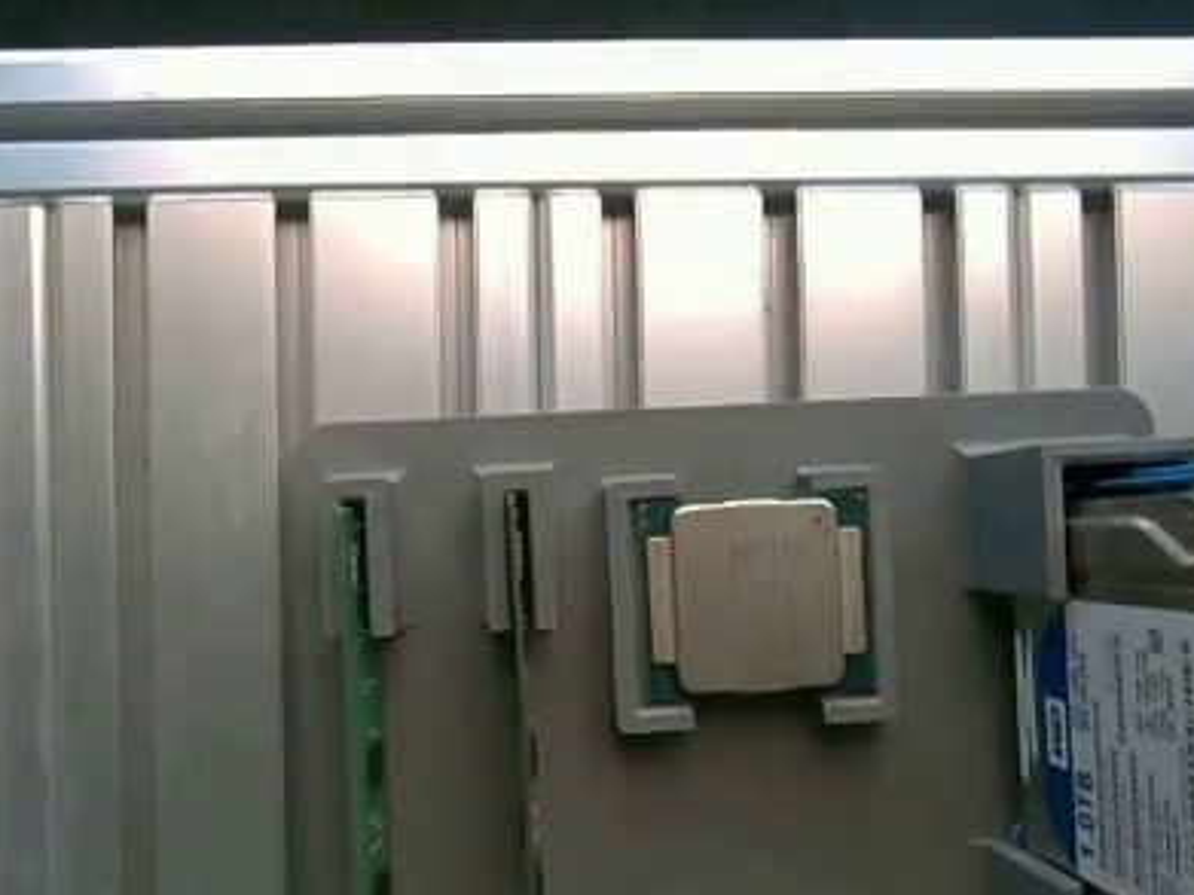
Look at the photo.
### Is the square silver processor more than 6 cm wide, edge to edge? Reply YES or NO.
NO.

